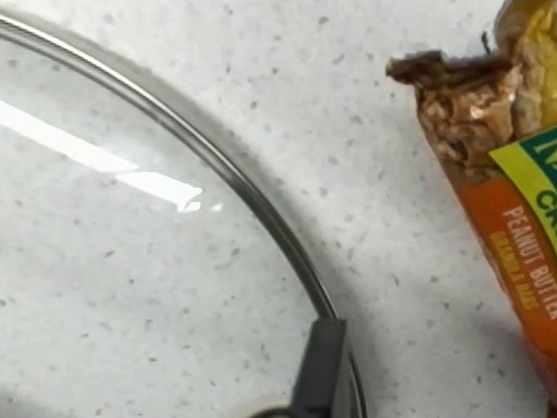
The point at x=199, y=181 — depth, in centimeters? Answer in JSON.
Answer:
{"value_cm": 23.5}
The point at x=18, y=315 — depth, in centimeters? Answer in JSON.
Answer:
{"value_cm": 26.7}
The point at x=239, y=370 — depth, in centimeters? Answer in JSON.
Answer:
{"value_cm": 25.7}
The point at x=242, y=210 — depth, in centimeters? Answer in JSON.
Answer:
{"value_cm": 23.5}
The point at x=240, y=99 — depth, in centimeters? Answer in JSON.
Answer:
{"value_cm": 22.2}
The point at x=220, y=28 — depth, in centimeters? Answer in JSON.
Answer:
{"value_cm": 21.6}
